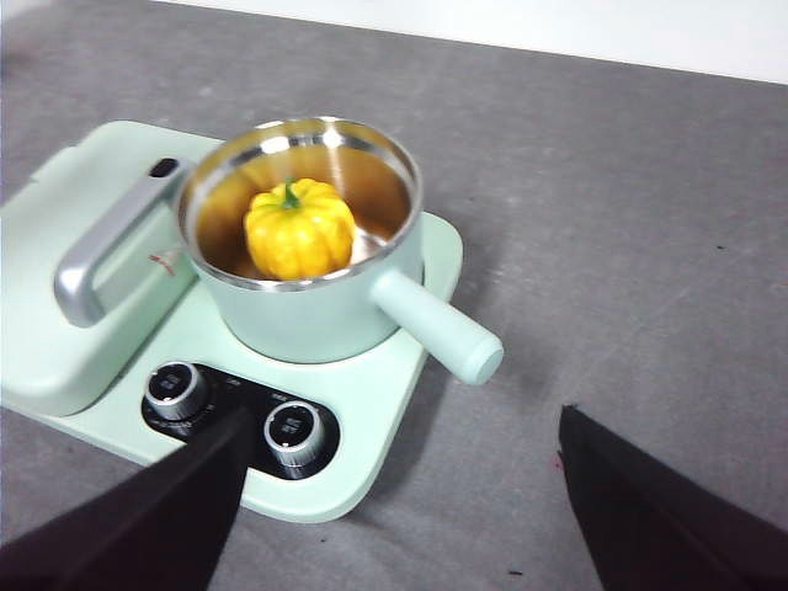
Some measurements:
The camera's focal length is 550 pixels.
Query: The small steamer closer than 0.15 meters to the fingertips? (Y/N)
Result: N
Query: The pumpkin closer than 0.2 meters to the fingertips? (Y/N)
Result: N
